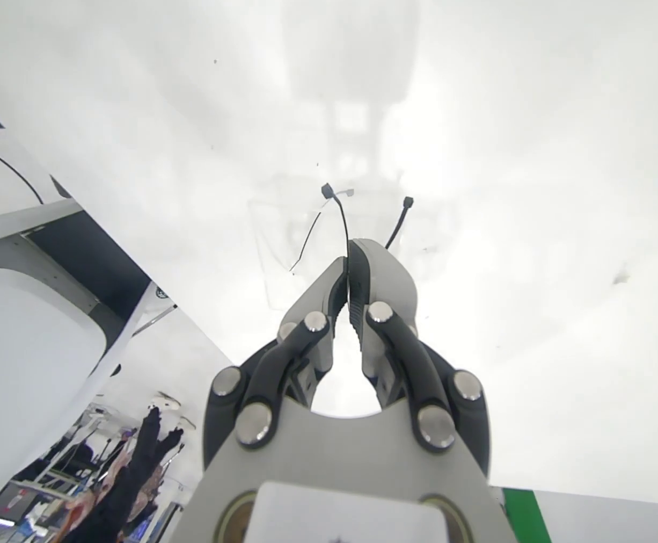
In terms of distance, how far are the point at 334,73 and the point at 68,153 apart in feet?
0.718

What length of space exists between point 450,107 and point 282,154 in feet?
0.352

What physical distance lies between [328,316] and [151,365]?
2523mm

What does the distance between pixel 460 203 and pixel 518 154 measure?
39 mm

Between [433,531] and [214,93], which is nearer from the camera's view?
[433,531]

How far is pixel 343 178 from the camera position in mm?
161

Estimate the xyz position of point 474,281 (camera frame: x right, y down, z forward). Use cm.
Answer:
(11.7, 0.8, 18.4)

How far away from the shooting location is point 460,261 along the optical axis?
17.6 centimetres

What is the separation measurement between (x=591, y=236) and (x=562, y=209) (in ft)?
0.095

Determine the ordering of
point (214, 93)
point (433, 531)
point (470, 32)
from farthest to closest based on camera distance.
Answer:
point (214, 93) → point (470, 32) → point (433, 531)

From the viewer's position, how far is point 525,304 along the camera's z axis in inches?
7.24

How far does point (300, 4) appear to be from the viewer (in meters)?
0.111

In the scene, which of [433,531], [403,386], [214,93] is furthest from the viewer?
[214,93]

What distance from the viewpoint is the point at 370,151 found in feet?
0.478

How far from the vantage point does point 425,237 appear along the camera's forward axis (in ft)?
0.565

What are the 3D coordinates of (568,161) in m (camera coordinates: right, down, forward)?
(0.135, -0.062, 0.120)

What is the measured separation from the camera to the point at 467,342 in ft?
0.746

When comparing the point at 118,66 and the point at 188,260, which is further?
the point at 188,260

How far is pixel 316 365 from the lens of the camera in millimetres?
87

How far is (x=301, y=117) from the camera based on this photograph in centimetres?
14.4

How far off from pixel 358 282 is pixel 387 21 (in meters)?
0.128

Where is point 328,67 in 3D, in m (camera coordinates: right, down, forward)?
(0.000, -0.113, 0.124)

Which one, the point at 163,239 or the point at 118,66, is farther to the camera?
the point at 163,239
